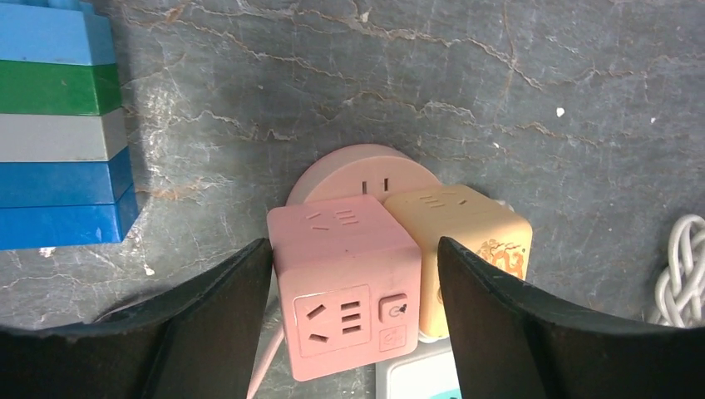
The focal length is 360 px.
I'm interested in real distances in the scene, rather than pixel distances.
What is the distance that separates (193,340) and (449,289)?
0.086m

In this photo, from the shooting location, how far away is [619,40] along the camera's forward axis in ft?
0.813

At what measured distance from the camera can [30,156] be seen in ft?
0.473

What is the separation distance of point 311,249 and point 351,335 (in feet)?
0.132

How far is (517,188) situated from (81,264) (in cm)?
28.2

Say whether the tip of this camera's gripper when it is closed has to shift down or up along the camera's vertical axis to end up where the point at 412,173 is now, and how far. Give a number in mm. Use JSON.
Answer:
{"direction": "up", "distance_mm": 34}

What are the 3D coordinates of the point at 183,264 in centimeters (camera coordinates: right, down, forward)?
(-10.3, 3.8, 21.0)

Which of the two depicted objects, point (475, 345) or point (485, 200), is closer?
point (475, 345)

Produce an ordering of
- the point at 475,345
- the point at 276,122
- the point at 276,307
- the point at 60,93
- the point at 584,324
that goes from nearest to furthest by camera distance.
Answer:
the point at 584,324 < the point at 475,345 < the point at 60,93 < the point at 276,122 < the point at 276,307

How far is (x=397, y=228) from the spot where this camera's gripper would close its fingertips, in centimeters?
2.2

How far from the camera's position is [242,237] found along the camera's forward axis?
0.215m

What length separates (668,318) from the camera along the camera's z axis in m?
0.351

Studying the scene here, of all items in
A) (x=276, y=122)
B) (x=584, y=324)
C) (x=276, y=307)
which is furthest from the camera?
(x=276, y=307)

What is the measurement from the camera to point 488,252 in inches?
6.31

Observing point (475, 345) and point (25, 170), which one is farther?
point (25, 170)

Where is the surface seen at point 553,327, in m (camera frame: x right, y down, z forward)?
(0.035, 0.022, 0.063)

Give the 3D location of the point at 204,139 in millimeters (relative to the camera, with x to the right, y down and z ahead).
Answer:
(-82, -33, 189)

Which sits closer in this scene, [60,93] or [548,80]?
[60,93]

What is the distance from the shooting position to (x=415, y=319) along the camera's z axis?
15.6 centimetres

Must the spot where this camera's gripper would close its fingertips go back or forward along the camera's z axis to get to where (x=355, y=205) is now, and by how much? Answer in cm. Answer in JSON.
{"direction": "forward", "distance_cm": 3.1}

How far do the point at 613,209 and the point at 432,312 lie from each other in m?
0.242

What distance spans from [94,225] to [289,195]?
95 millimetres

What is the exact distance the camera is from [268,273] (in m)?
0.137

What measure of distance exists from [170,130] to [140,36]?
0.045 metres

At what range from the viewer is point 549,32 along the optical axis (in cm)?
22.9

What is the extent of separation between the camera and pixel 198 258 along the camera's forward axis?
0.693 ft

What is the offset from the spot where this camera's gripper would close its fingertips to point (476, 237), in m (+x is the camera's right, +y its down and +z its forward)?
(0.054, -0.003, 0.008)
